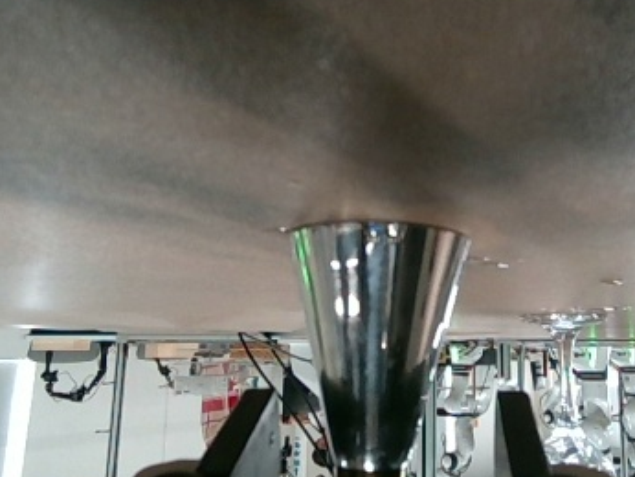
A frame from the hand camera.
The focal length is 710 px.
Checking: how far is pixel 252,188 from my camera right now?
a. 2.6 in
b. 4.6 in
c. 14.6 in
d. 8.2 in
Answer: b. 4.6 in
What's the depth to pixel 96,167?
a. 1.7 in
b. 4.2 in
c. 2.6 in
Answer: b. 4.2 in
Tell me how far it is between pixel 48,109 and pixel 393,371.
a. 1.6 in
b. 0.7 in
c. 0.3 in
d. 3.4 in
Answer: d. 3.4 in
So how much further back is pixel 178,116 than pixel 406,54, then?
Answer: 0.8 in
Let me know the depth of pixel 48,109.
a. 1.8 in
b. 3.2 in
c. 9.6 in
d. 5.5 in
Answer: b. 3.2 in
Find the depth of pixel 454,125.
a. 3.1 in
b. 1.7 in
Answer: a. 3.1 in
